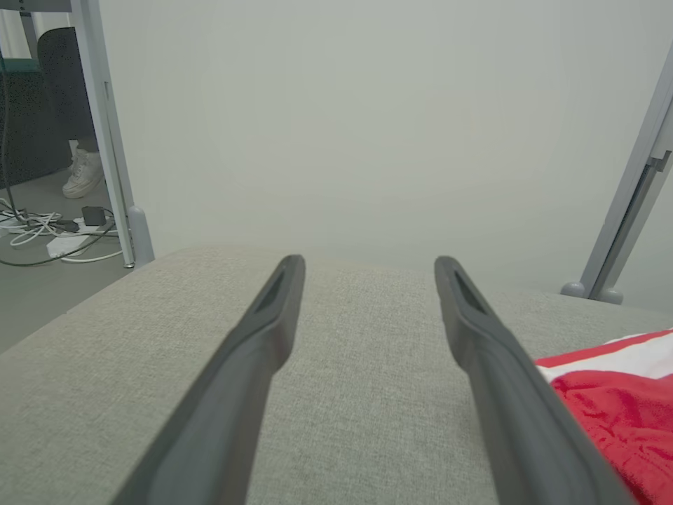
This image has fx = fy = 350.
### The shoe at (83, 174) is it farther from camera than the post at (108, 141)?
yep

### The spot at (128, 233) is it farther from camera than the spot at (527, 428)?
yep

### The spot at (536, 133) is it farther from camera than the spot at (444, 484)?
yep

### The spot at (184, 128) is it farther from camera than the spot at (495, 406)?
yep

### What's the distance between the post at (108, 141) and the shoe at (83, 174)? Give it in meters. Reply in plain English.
Measured in 3D, the distance from the post at (108, 141) to the shoe at (83, 174) is 0.96 m.

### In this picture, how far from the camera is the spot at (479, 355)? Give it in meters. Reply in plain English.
Looking through the camera, the spot at (479, 355) is about 0.07 m away.

